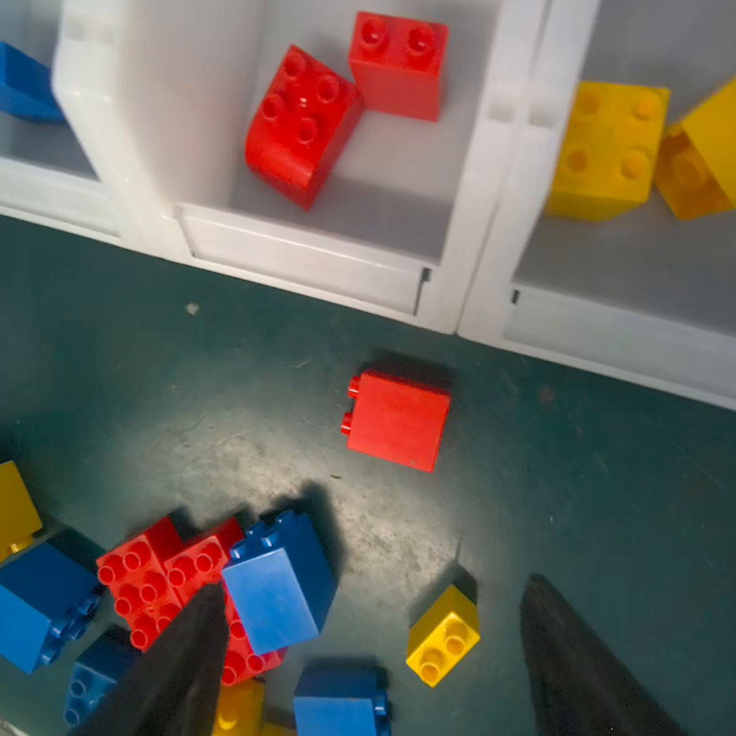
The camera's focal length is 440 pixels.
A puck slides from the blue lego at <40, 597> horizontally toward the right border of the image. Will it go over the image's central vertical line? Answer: yes
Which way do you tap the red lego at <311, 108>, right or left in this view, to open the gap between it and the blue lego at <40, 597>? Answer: right
